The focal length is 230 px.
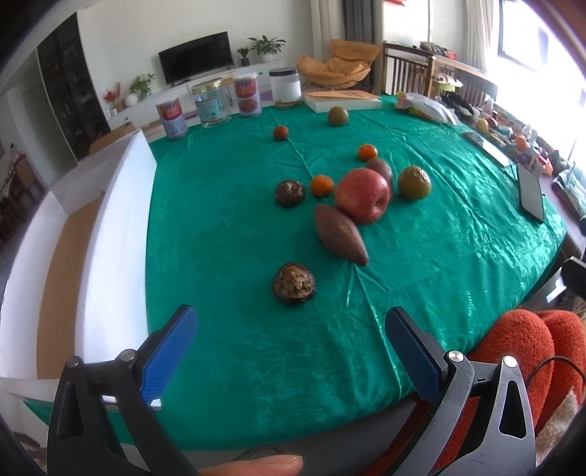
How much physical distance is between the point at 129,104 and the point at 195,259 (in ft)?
10.104

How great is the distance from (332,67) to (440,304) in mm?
2467

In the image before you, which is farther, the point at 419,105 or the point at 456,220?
the point at 419,105

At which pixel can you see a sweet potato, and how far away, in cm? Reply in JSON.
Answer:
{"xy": [341, 234], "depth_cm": 22.8}

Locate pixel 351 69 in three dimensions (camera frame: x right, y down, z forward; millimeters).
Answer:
(530, -1492, 1472)

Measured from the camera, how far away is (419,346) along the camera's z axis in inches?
2.89

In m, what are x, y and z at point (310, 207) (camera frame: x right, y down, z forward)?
(0.028, -0.047, 0.303)

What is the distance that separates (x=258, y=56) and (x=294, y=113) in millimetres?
2524

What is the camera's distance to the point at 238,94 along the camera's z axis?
495 millimetres

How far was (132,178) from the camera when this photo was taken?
0.934ft

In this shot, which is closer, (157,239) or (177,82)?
(157,239)

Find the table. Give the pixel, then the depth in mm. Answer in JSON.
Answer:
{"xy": [256, 348], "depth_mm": 195}

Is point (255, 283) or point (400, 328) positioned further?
point (255, 283)

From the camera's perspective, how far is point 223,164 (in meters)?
0.397

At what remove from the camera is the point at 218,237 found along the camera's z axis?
284 mm

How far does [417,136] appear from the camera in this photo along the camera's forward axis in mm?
430

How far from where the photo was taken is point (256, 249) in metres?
0.268

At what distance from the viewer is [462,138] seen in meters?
0.439

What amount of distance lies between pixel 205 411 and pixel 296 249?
0.662 feet

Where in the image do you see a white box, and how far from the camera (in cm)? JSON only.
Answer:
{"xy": [110, 205], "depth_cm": 20.3}
